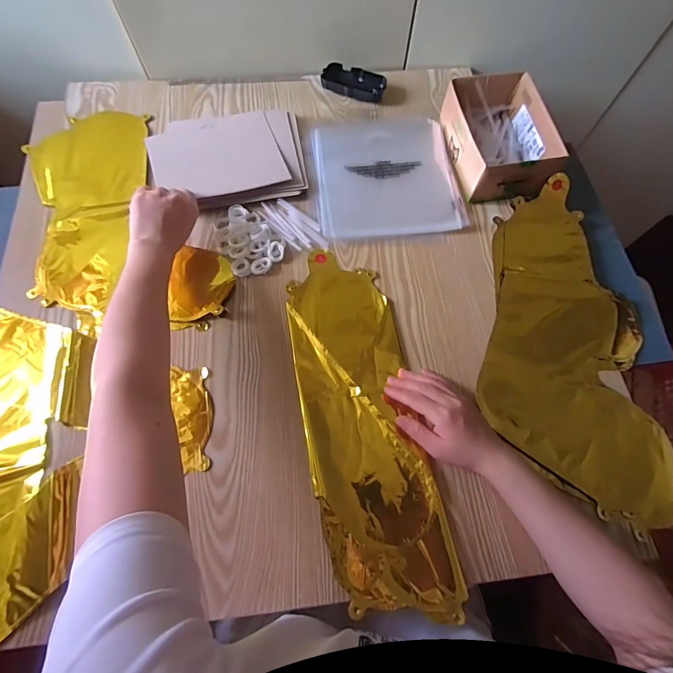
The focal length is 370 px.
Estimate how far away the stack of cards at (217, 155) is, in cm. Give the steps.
Endpoints: (151, 172), (302, 150)
True size ≈ 23.5 cm
Apparent size = sqrt((302 - 151)^2 + (172 - 150)^2) = 153 px
Distance = focal length * true size / apparent size = 370 * 23.5 / 153 = 56.8 cm
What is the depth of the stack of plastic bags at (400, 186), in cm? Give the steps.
Endpoints: (316, 186), (458, 187)
True size ≈ 22.0 cm
Apparent size = sqrt((458 - 316)^2 + (187 - 186)^2) = 142 px
Distance = focal length * true size / apparent size = 370 * 22.0 / 142 = 57.3 cm
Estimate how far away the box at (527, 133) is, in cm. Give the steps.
Endpoints: (503, 74), (503, 199)
True size ≈ 18.8 cm
Apparent size = 199 - 74 = 125 px
Distance = focal length * true size / apparent size = 370 * 18.8 / 125 = 55.6 cm
